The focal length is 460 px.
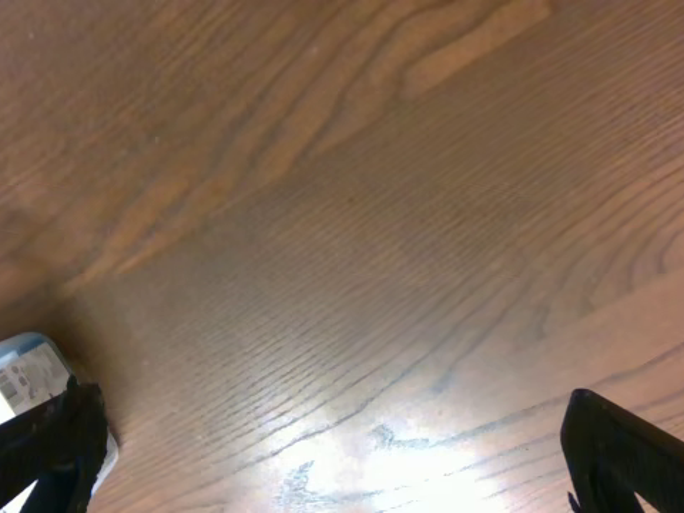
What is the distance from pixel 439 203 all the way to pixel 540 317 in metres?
0.10

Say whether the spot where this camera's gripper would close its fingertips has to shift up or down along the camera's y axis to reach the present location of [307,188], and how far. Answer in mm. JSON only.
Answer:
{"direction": "up", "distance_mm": 78}

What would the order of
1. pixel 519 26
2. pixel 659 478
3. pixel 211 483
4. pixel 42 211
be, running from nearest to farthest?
pixel 659 478 → pixel 519 26 → pixel 42 211 → pixel 211 483

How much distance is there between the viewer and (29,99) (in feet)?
0.96

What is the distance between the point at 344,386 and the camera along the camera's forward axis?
31.7 cm

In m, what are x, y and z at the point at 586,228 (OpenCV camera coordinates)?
(0.157, -0.018, 0.298)

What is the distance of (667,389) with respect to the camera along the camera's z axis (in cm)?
31.3

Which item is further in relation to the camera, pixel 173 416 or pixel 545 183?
pixel 173 416

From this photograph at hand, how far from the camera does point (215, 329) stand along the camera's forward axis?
313 millimetres

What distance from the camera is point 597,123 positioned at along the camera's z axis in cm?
28.8

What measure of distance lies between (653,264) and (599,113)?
104mm

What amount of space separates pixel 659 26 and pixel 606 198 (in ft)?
0.35

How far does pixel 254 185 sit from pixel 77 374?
18.3 cm

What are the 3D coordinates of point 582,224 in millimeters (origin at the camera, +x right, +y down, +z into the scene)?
(154, -21, 298)

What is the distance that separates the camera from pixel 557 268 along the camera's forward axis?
302 mm

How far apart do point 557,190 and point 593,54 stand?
0.275 feet

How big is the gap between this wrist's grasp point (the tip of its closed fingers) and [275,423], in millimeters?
246

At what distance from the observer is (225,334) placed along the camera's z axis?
313 millimetres

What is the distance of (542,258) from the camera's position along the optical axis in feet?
0.99

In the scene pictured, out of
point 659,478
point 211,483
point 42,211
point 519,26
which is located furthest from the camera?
point 211,483

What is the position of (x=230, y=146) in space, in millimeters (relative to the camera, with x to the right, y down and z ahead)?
(-72, -71, 294)

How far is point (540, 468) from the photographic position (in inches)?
12.72

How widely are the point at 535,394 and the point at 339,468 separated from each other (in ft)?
0.47

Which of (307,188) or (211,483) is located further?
(211,483)

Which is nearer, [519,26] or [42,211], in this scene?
[519,26]

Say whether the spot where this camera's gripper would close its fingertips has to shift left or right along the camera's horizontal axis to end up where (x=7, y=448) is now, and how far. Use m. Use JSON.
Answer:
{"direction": "left", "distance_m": 0.048}

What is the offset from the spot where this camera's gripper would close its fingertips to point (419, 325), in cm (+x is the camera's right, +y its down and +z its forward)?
(5.3, 1.2, 21.4)
